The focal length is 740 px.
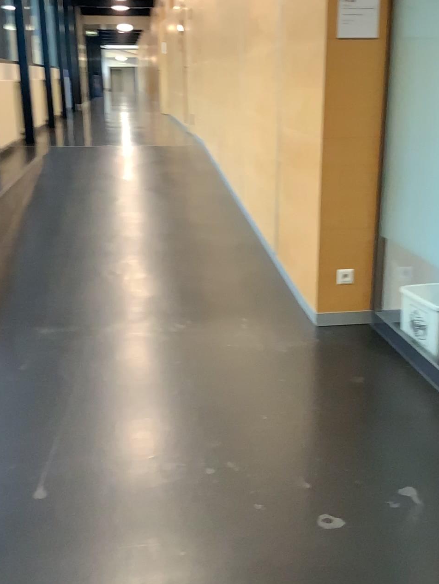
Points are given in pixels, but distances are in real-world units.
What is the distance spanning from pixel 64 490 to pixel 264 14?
3469 mm

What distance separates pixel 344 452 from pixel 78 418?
3.63ft

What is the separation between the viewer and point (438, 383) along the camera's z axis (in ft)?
10.8

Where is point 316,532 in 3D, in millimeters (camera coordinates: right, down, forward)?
(306, 757, 2311)

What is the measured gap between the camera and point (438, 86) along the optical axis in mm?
3594

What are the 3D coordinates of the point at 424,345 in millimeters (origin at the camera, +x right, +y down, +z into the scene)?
(977, 257, 3500)

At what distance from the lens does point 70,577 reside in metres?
2.10

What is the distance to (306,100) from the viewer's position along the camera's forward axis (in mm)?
4057

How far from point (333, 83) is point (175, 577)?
2.66 m

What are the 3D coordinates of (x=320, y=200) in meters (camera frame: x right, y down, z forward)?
(0.55, -0.50, 3.98)

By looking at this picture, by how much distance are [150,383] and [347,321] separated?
1.31 metres

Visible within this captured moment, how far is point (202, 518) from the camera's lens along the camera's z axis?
2.38m

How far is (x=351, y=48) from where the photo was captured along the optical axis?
3788 mm

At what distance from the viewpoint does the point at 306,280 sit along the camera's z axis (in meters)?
4.23

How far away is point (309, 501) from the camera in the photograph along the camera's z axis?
2.48 metres

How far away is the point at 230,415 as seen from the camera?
3.12 meters
